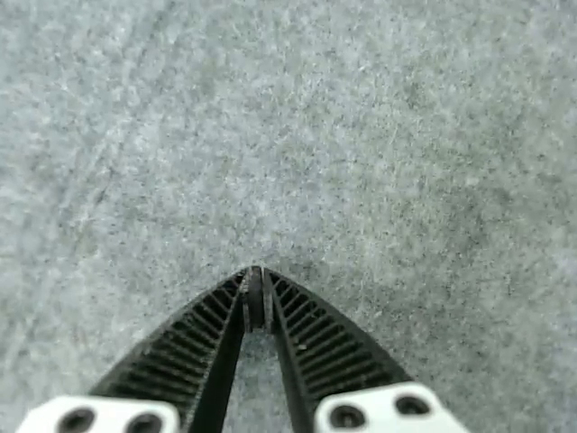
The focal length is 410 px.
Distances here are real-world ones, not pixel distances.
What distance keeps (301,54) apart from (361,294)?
95 mm

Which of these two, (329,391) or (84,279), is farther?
(84,279)

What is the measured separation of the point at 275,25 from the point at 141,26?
0.169 ft

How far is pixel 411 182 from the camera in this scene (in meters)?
0.157

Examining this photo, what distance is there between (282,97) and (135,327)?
4.04 inches

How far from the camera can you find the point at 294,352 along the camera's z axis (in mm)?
92

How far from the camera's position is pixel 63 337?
0.153 m

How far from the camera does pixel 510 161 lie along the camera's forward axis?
0.158 metres

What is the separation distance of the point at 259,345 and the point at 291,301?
1.56 inches

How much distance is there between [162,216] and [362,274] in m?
0.079

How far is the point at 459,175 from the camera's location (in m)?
0.157

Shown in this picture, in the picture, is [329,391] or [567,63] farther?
[567,63]

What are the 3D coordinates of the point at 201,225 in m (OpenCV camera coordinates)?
(-0.029, 0.006, 0.155)

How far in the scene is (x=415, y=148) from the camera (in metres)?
0.158

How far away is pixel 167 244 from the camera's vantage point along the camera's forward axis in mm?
154

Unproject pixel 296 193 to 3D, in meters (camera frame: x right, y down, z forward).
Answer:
(0.007, -0.007, 0.156)

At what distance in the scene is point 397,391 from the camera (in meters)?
0.077

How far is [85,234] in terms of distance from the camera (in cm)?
15.5

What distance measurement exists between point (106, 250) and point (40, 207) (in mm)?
30

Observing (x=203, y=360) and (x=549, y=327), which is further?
(x=549, y=327)

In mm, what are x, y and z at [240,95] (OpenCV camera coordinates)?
(-15, -45, 158)
